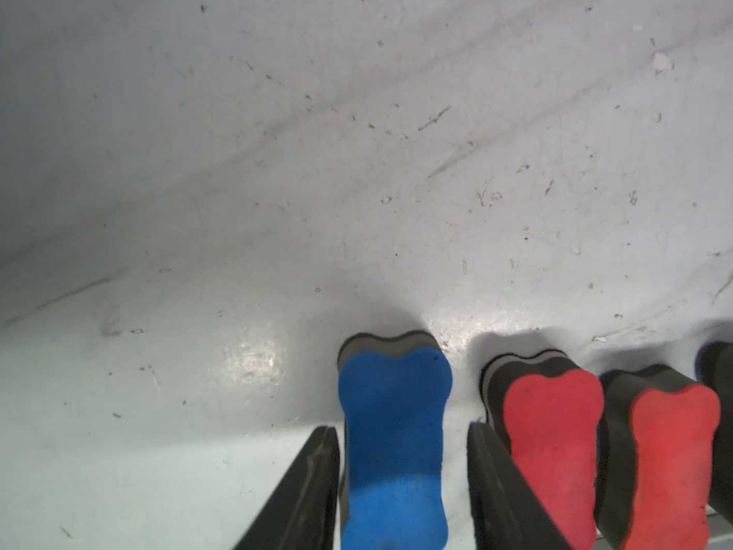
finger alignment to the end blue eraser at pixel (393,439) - 0.000 m left / 0.005 m down
